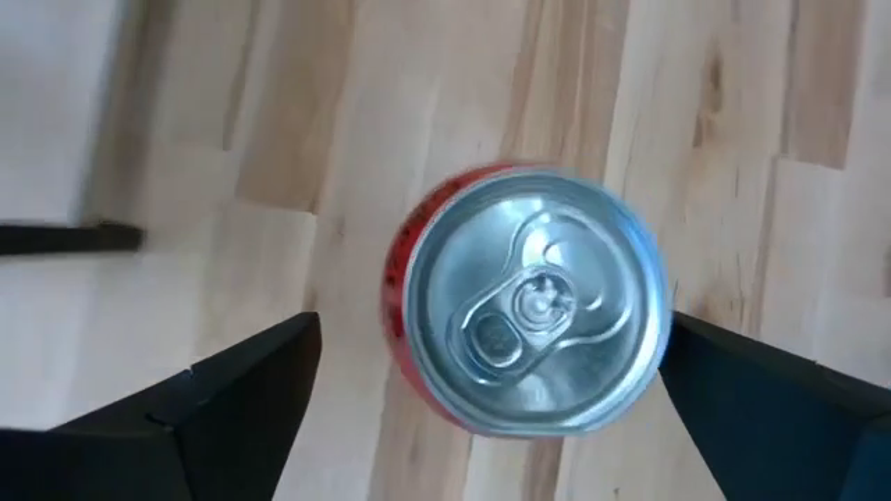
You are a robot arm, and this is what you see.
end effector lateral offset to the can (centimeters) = 0.5 to the right
